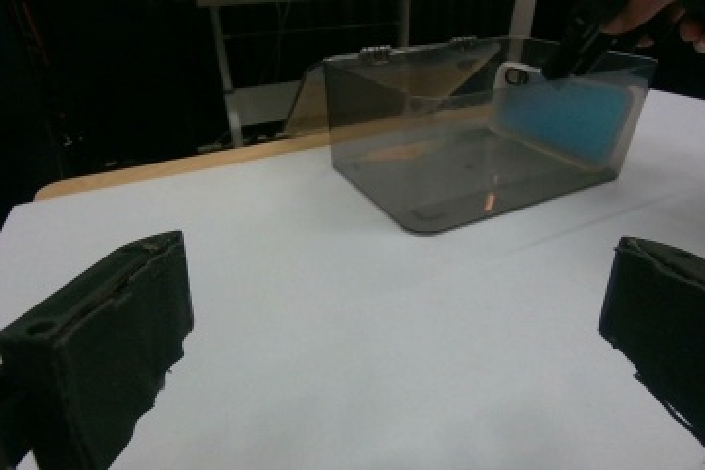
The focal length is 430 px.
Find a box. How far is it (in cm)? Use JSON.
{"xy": [467, 140], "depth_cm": 27.7}
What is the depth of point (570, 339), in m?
0.22
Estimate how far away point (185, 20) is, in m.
1.48
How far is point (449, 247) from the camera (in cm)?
29.4
